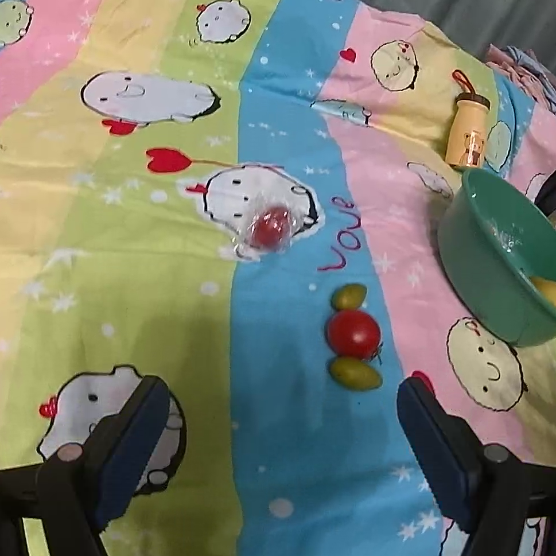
[request] Width across the red fruit @ <351, 331>, please.
[reply] 34 millimetres
[request] Between the red fruit @ <351, 331> and the bowl @ <494, 238>, what's the distance?
[reply] 150 millimetres
